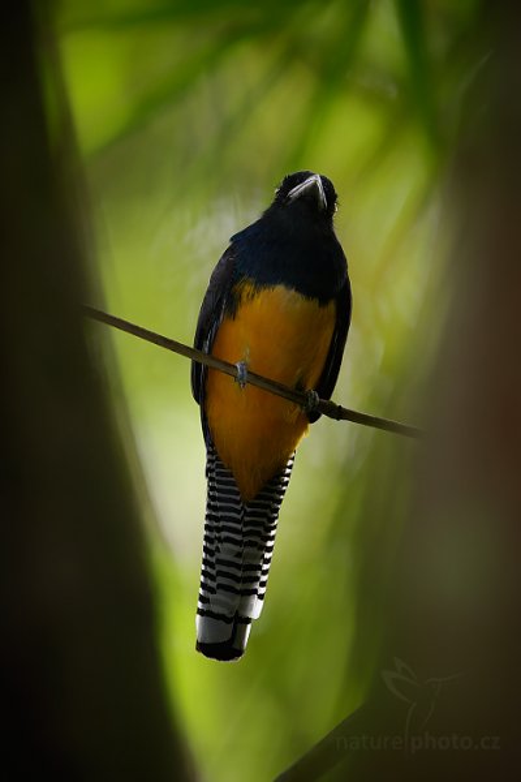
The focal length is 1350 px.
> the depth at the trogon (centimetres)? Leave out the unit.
67.1
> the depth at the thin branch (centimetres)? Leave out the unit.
56.1
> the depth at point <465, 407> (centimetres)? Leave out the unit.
41.6
